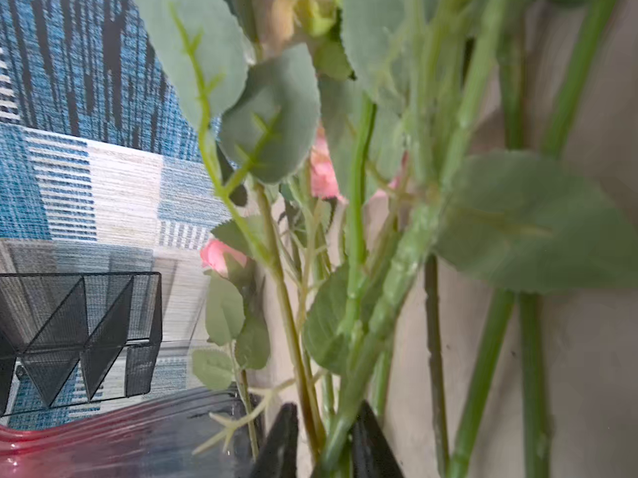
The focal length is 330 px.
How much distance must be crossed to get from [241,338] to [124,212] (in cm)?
34.7

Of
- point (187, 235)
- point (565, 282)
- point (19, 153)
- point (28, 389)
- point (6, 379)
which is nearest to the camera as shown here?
point (565, 282)

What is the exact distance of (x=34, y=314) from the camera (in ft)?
1.985

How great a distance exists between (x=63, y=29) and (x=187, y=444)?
14.34 inches

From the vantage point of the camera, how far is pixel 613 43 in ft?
0.268

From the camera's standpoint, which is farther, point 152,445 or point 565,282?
point 152,445

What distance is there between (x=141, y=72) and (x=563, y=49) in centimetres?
38.5

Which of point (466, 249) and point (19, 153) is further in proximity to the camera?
point (19, 153)

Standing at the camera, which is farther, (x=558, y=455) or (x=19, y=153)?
(x=19, y=153)

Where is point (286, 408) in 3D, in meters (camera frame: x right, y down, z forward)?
(-0.008, 0.042, 0.090)

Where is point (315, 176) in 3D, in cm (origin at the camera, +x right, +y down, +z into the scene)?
(-0.2, -2.6, 14.7)

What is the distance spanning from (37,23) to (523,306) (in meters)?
0.431

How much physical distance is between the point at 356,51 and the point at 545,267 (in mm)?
70

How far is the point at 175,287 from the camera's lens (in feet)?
2.309

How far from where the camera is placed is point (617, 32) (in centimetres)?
8.1

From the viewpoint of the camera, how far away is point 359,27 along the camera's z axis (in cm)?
8.6

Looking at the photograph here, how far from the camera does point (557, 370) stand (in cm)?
9.0

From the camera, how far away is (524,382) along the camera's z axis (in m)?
0.095

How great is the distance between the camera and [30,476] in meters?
0.234

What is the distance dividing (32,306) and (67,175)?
28.4 cm

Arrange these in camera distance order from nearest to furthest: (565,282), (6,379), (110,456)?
(565,282)
(110,456)
(6,379)

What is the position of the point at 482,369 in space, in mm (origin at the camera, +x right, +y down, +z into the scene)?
(52, 39, 106)

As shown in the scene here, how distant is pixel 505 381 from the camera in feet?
0.336
